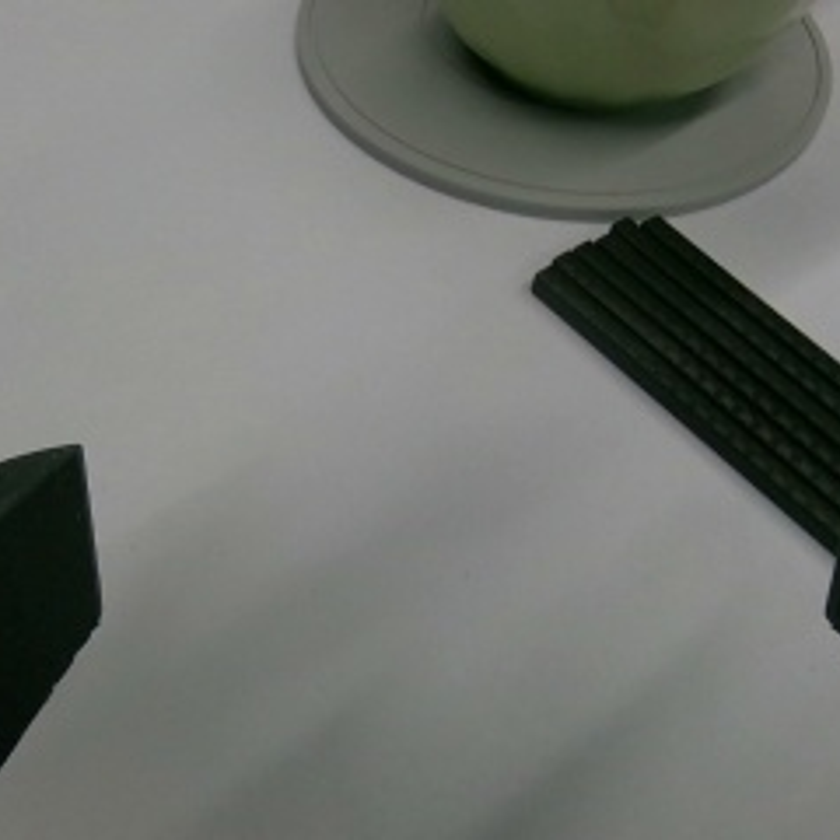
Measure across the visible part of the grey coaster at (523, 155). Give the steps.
True size ≈ 13.7 cm
Opposite edges: (316, 98), (815, 126)
Size in the image = √((815 - 316)² + (126 - 98)²) = 500 px
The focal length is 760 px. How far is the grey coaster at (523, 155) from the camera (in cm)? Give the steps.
Distance = focal length · true size / size in the image = 760 · 13.7 / 500 = 20.8 cm
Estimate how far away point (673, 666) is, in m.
0.136
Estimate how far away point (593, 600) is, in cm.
14.1
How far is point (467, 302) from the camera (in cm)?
17.8
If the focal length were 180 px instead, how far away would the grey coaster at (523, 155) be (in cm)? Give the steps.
Distance = focal length · true size / size in the image = 180 · 13.7 / 500 = 4.9 cm
